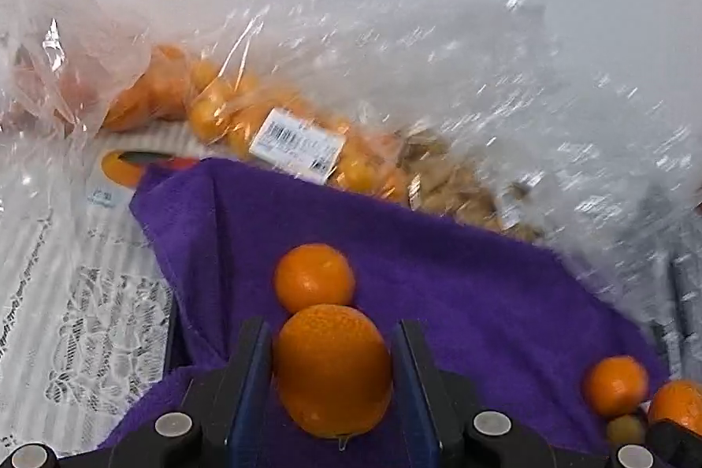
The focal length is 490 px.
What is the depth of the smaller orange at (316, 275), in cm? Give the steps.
Actual size ≈ 3.9 cm
Edges: (274, 282), (352, 270)
Size in the image = √((352 - 274)² + (282 - 270)²) = 79 px
Distance from the camera = focal length × actual size / size in the image = 490 × 3.9 / 79 = 24.2 cm
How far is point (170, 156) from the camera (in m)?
0.31
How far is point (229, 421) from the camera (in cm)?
7.8
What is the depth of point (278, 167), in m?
0.33
